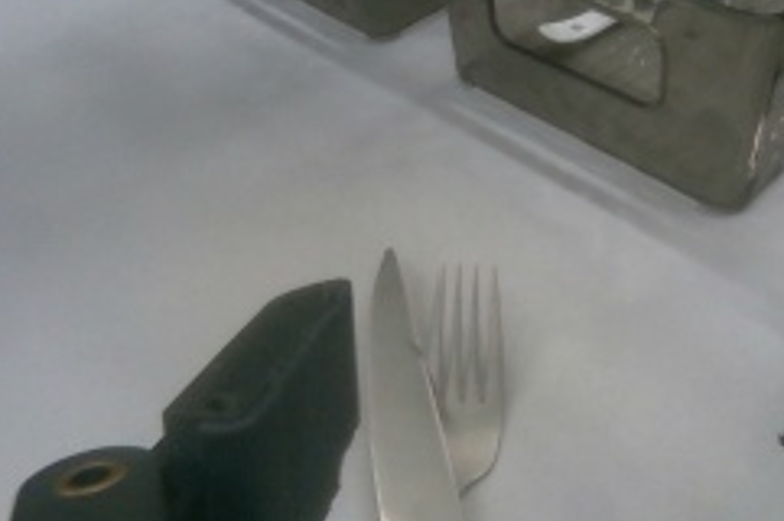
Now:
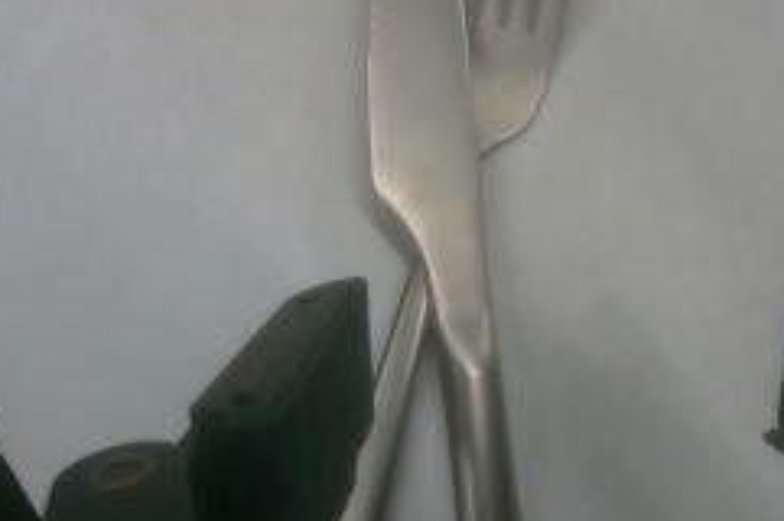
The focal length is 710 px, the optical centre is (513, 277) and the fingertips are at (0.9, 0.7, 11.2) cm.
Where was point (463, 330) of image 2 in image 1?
out of view
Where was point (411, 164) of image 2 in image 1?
[409, 503]
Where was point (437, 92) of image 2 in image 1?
[422, 452]
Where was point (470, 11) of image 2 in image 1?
[437, 396]
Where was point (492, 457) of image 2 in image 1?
out of view
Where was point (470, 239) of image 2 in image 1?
out of view
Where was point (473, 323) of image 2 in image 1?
out of view
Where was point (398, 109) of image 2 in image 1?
[395, 469]
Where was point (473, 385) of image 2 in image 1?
out of view
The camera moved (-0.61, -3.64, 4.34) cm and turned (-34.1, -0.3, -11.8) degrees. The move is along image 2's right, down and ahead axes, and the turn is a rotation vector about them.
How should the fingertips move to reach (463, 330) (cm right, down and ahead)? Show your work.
In image 1: out of view, so can't triangulate
Depth by eye ≈ 13.2 cm
Right of the camera = (x - centre x) * depth / focal length = (463 - 513) * 13.2 / 710 = -0.9 cm
Down from the camera = (y - centre y) * depth / focal length = (330 - 277) * 13.2 / 710 = 1.0 cm
Offset = (right, down, depth) - fingertips = (-0.9, 1.0, 13.2) - (0.9, 0.7, 11.2) = (-1.8, 0.3, 2.0) cm
Between the fingers? no
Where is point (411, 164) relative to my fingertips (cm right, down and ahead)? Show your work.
In image 1: (409, 503)
Lens distortion: small
With the camera's turn undone = (409, 503) rotated by (34.1, 0.3, 11.8) degrees = (413, 44)
Disparity in y = 44 - 164 = -120 px
Pixels from centre = 44 - 277 = -233 px
Depth = (focal length * move down - pixels from centre * move ahead) / disparity = (710 * (-3.64) - (-233) * 4.34) / (-120) = (-2584.4 - (-1011.22)) / (-120) = -1573.18 / (-120) = 13.1 cm
Right of the camera = (x - centre x) * depth / focal length = (411 - 513) * 13.1 / 710 = -1.9 cm
Down from the camera = (y - centre y) * depth / focal length = (164 - 277) * 13.1 / 710 = -2.1 cm
Offset = (right, down, depth) - fingertips = (-1.9, -2.1, 13.1) - (0.9, 0.7, 11.2) = (-2.8, -2.8, 1.9) cm
Between the fingers? no
